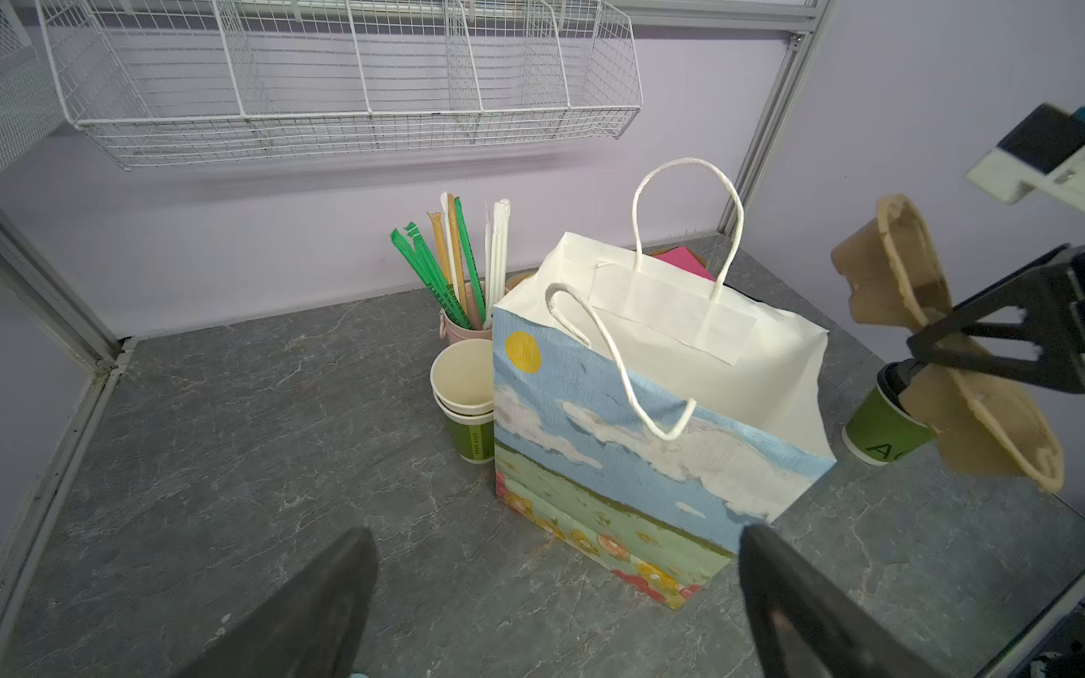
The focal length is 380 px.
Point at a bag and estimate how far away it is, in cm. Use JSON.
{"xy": [593, 377], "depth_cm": 24.2}
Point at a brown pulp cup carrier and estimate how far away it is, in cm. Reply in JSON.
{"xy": [985, 420], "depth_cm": 25.1}
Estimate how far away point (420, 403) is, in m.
0.516
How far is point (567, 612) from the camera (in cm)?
36.8
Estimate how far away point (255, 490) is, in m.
0.422
